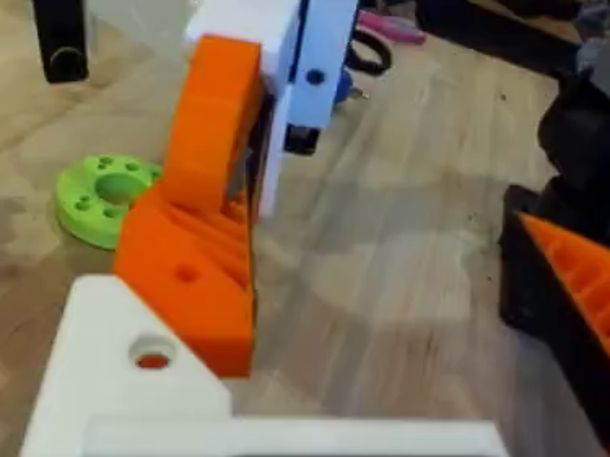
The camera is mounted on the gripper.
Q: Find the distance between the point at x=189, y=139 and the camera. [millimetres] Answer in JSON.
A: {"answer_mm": 139}
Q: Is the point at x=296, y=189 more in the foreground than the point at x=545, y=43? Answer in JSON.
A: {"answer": true}
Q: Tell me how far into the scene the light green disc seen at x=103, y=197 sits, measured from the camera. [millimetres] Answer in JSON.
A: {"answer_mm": 414}
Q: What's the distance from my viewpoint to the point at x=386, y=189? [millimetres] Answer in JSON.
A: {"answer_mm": 549}
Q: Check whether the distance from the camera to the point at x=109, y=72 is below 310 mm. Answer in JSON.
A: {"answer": false}
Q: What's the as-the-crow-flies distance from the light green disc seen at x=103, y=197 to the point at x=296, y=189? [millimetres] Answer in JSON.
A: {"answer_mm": 167}
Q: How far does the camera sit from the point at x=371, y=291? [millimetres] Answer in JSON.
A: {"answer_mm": 434}
